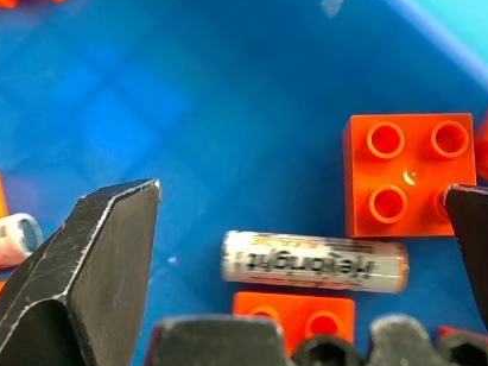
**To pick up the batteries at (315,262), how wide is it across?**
approx. 1.3 centimeters

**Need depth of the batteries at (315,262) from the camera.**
approx. 11.8 centimeters

